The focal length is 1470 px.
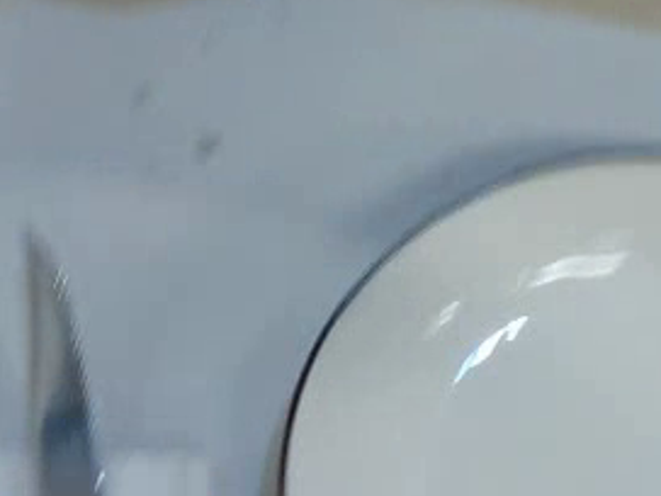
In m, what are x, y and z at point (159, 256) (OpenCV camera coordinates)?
(-0.049, 0.002, 0.417)

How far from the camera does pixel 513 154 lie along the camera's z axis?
0.424 m

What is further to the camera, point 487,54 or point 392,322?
point 487,54

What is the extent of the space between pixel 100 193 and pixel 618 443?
0.162 metres

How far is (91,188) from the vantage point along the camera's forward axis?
0.427m

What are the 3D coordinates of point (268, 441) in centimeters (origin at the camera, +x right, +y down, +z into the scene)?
(-1.7, 5.2, 39.3)

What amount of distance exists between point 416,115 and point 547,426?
0.102 m

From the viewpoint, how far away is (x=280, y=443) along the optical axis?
39.2cm

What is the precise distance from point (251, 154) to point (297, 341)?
60mm

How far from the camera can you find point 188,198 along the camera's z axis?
0.424 meters

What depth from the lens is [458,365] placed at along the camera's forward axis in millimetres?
385

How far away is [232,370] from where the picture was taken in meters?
0.402

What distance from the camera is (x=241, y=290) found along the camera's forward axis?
411 millimetres

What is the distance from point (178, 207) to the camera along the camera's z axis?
16.65 inches

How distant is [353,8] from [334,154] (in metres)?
0.049

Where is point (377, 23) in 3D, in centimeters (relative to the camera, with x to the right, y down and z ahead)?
(1.4, -6.7, 44.4)

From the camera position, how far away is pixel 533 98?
0.430 metres

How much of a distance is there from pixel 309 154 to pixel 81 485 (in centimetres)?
11.8

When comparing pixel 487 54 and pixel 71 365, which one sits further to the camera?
pixel 487 54

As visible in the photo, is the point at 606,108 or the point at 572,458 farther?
the point at 606,108

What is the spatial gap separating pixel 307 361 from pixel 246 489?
39mm
